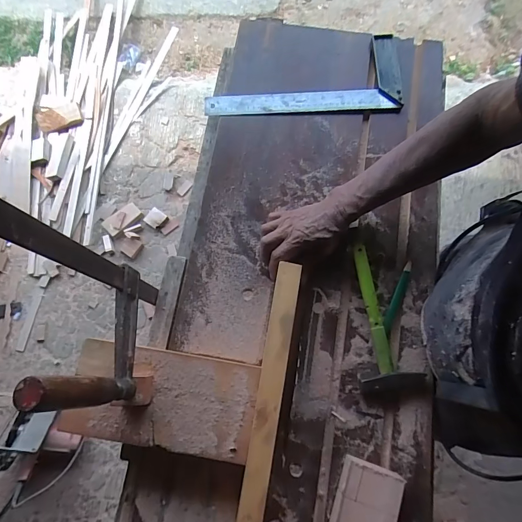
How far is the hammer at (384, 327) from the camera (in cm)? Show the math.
Opposite edges: (361, 242), (369, 393)
Physical span across the line of sight ≈ 22.7 cm
Span in pixels = √((369 − 361)² + (393 − 242)²) = 151 px
Focal length ≈ 350 px
Depth = focal length × physical span / span in pixels = 350 × 22.7 / 151 = 52.6 cm
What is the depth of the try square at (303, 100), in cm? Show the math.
Opposite edges: (204, 100), (401, 95)
Physical span across the line of sight ≈ 36.3 cm
Span in pixels = √((401 − 204)² + (100 − 95)²) = 197 px
Depth = focal length × physical span / span in pixels = 350 × 36.3 / 197 = 64.5 cm
